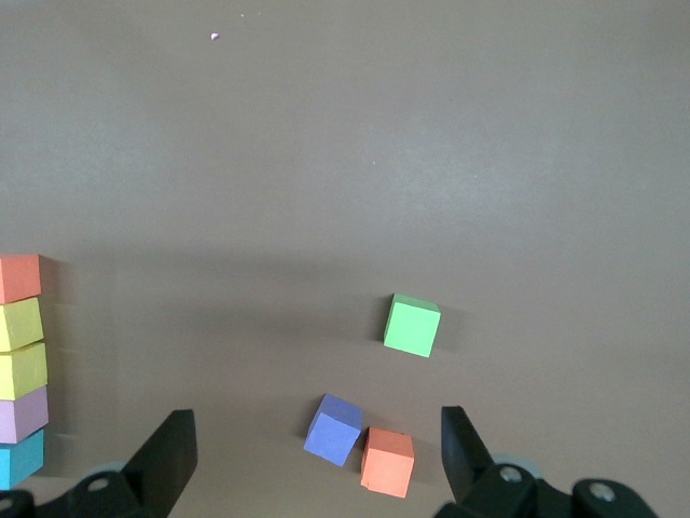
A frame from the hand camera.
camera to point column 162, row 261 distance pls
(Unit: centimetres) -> 59.1 centimetres
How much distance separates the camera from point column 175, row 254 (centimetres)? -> 58.9 centimetres
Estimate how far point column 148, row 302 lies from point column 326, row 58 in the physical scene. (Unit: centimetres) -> 42.0 centimetres
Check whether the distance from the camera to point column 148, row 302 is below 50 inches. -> yep
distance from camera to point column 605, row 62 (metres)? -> 0.531 metres
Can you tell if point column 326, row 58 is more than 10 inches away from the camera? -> yep
